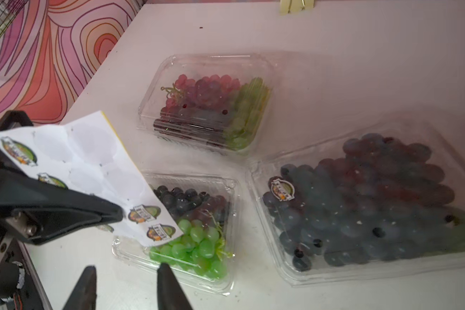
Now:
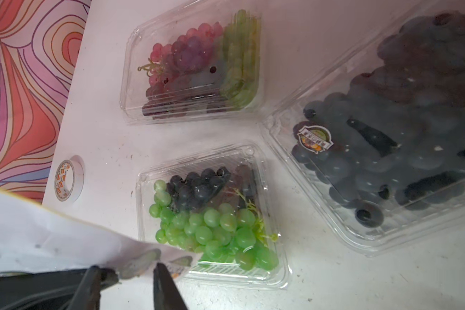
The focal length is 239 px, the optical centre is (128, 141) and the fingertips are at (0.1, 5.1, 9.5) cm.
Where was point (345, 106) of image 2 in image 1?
[310, 176]
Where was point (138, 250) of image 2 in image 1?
[151, 201]
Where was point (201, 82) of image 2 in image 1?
[211, 118]
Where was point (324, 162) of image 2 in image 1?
[283, 210]
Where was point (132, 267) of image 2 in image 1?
[139, 212]
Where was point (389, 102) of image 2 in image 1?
[339, 183]
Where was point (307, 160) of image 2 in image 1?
[272, 206]
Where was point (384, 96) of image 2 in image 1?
[337, 178]
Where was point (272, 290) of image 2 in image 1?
[214, 294]
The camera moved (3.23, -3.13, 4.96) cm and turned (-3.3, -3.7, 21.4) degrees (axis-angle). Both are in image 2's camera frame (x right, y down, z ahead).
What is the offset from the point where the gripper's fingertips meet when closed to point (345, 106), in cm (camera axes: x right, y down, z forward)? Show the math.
In image 1: (310, 176)
Lens distortion: small, but non-square pixels can throw off triangulation
Depth by eye ≈ 19.7 cm
Right of the camera ≈ 18.0 cm
Down from the camera ≈ -2.7 cm
From the fingertips = (right, down, depth) - fingertips = (18.0, -2.7, 19.7) - (0.1, 5.1, 9.5) = (17.9, -7.8, 10.2) cm
Would closing now pinch that exact spot? no
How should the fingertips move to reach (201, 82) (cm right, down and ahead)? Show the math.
In image 1: (211, 118)
Lens distortion: small, but non-square pixels can throw off triangulation
Depth by eye ≈ 31.2 cm
Right of the camera ≈ 9.6 cm
Down from the camera ≈ -7.2 cm
From the fingertips = (right, down, depth) - fingertips = (9.6, -7.2, 31.2) - (0.1, 5.1, 9.5) = (9.5, -12.3, 21.7) cm
Would closing now pinch that exact spot? no
